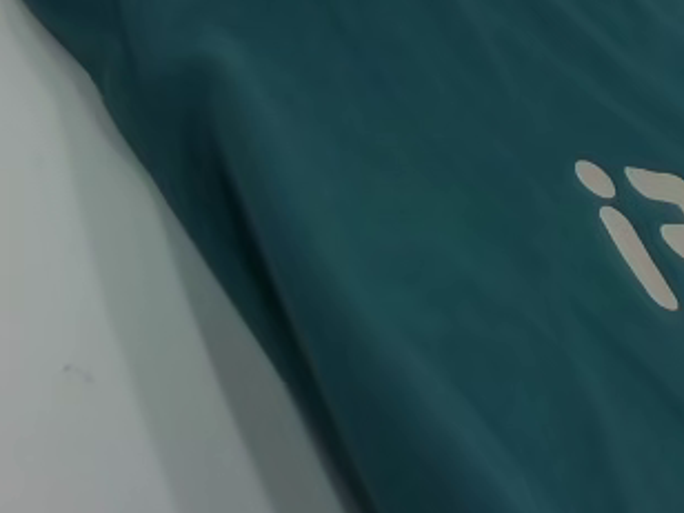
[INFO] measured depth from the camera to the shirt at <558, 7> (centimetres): 42.3
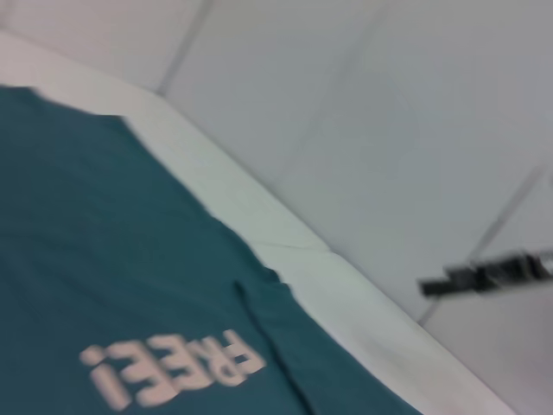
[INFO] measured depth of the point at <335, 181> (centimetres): 98.9
